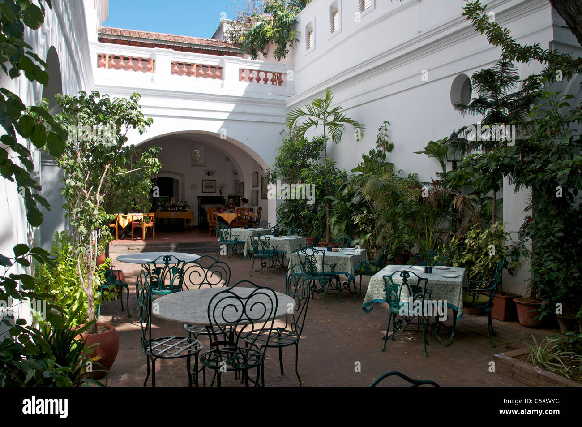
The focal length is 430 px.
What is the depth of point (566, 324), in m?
5.195
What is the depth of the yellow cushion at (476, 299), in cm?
535.5
